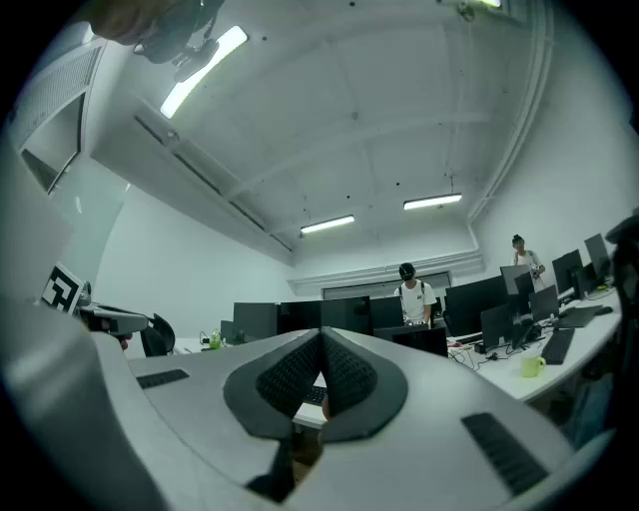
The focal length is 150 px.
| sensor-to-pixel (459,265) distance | 3.12 metres |
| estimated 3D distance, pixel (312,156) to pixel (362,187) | 1.29 metres |
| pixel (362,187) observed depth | 2.95 metres |
